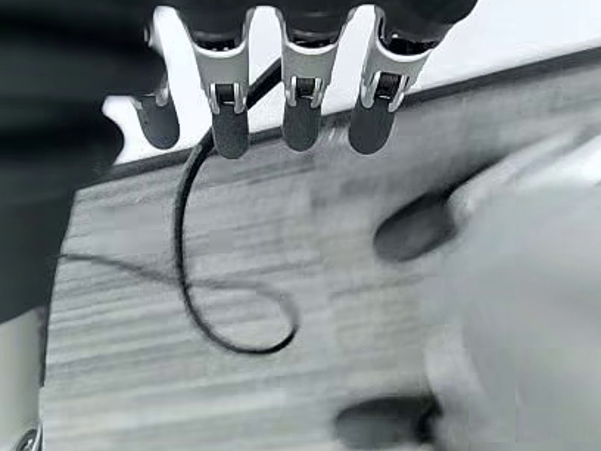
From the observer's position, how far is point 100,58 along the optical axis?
57 mm

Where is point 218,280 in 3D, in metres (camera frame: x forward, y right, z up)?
(0.644, -0.114, -0.078)

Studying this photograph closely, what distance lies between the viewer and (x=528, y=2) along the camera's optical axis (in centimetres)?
54.1

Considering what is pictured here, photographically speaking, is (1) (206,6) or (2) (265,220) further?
(2) (265,220)

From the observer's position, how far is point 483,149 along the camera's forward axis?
0.627m

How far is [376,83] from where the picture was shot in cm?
15.5

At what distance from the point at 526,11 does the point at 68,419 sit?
2.569ft

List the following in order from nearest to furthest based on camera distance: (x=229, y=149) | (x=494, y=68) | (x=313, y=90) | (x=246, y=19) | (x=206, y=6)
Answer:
(x=206, y=6) → (x=246, y=19) → (x=313, y=90) → (x=229, y=149) → (x=494, y=68)

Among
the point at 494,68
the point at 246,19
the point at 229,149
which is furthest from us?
the point at 494,68

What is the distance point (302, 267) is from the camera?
637mm

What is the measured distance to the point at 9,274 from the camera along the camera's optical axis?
0.065 m

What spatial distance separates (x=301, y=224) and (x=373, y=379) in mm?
223

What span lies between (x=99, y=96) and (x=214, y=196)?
0.596 m

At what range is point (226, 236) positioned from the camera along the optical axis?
2.118 feet

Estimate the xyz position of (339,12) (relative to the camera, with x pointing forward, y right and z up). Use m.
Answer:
(0.095, 0.007, 0.040)

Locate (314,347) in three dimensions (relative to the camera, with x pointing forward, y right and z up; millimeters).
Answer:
(633, 18, -164)

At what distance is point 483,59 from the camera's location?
0.582m

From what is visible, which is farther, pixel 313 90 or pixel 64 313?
pixel 64 313

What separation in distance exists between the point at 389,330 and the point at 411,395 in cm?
8.6

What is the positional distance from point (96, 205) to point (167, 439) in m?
0.362

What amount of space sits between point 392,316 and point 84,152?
23.56 inches

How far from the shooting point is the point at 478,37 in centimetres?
55.7
